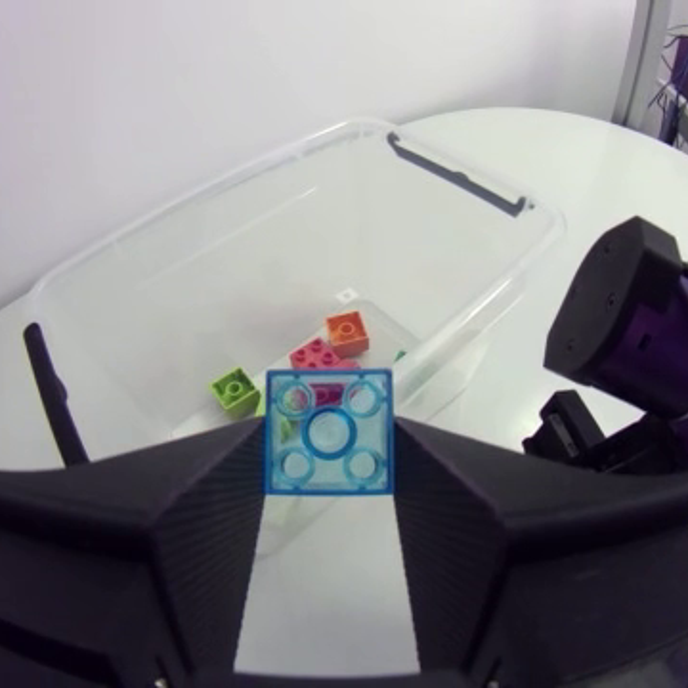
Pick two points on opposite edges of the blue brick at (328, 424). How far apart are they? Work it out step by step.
True span ≈ 3.1 cm
Endpoints: (328, 371), (328, 494)
Span in pixels = 494 − 371 = 123 px
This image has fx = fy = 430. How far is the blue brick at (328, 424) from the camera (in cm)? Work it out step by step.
Distance from the camera = focal length × true span / span in pixels = 430 × 3.1 / 123 = 10.8 cm
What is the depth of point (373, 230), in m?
0.377
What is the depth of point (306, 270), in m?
0.358
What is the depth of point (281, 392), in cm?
10.5
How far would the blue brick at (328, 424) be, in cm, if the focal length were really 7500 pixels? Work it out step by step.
Distance from the camera = focal length × true span / span in pixels = 7500 × 3.1 / 123 = 189.0 cm
